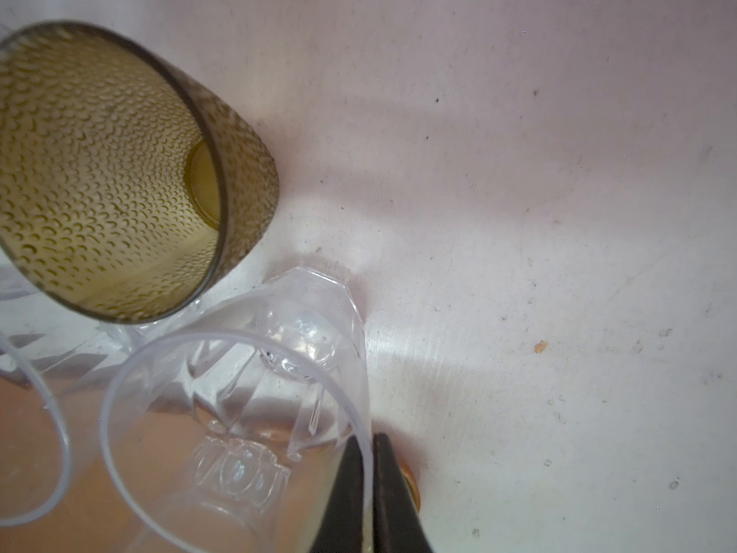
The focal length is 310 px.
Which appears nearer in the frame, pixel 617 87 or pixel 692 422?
pixel 617 87

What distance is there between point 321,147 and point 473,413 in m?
0.165

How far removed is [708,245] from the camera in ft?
0.502

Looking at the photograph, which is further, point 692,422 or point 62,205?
point 692,422

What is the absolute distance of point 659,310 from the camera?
0.163m

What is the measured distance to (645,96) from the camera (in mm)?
137

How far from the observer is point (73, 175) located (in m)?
0.105

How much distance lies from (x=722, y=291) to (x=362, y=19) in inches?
8.42

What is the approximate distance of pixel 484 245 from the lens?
0.159 m

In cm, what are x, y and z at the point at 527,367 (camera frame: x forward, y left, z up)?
(17.6, -9.0, -4.8)

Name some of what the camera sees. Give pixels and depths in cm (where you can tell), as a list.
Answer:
- olive-brown dimpled tumbler (92, 182): 11.1 cm
- clear faceted tumbler (235, 383)

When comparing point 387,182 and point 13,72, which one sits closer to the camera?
point 13,72

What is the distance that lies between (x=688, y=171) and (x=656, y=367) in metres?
0.096

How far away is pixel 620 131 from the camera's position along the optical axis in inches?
5.55

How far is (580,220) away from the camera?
0.501ft

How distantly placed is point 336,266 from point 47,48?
120 millimetres

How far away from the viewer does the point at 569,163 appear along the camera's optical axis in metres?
0.146

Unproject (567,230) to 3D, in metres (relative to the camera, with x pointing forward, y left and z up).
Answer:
(0.154, -0.098, 0.021)
